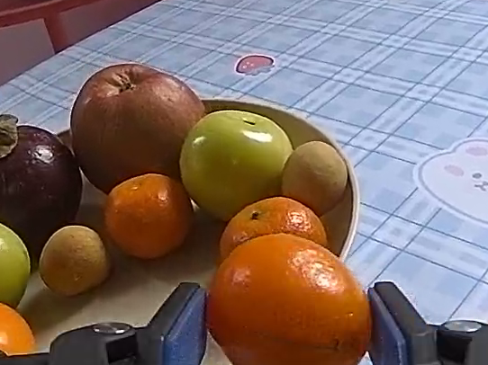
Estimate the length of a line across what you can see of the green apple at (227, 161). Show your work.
True span ≈ 4.4 cm
Opposite edges: (184, 184), (284, 132)
Span in pixels = sqrt((284 - 184)^2 + (184 - 132)^2) = 113 px
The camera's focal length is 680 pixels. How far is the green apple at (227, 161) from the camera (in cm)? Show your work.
Distance = focal length * true span / span in pixels = 680 * 4.4 / 113 = 26.5 cm
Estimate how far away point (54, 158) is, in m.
0.28
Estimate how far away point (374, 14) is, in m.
0.46
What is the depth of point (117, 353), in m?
0.10
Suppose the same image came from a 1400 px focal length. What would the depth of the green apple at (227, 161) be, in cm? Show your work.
Distance = focal length * true span / span in pixels = 1400 * 4.4 / 113 = 54.5 cm
